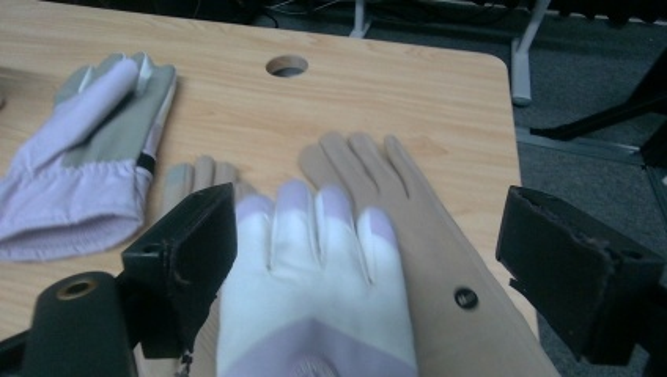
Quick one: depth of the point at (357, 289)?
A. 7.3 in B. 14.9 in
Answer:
A. 7.3 in
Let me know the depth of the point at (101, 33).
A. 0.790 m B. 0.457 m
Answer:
B. 0.457 m
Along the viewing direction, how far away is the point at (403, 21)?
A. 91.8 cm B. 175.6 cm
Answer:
B. 175.6 cm
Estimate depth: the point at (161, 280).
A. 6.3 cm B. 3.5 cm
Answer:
A. 6.3 cm
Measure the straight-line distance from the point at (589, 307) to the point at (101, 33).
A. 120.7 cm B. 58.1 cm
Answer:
B. 58.1 cm
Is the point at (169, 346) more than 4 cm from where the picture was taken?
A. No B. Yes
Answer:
B. Yes
